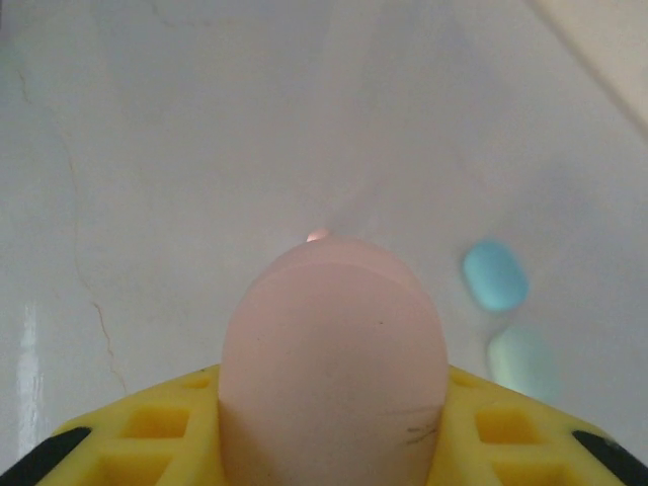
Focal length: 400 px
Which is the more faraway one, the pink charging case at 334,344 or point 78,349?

Point 78,349.

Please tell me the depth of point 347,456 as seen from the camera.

~69 mm.

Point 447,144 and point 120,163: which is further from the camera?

Point 447,144.

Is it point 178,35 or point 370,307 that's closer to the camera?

Point 370,307.

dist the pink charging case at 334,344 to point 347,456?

~20 mm.

